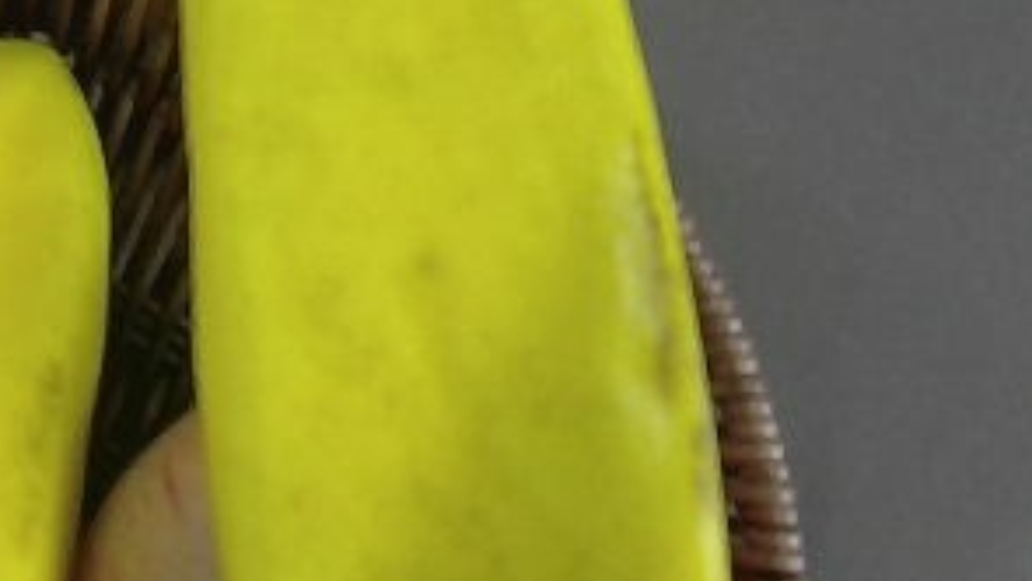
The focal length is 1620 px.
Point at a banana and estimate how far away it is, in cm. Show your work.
Location: (446, 330)
Endpoints: (195, 268), (674, 207)
Size in the image = sqrt((674 - 195)**2 + (268 - 207)**2) = 483 px
Actual size ~ 3.4 cm
Distance from the camera = focal length * actual size / size in the image = 1620 * 3.4 / 483 = 11.4 cm
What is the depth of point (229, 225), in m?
0.115
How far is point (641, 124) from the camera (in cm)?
11.5
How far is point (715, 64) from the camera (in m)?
0.295
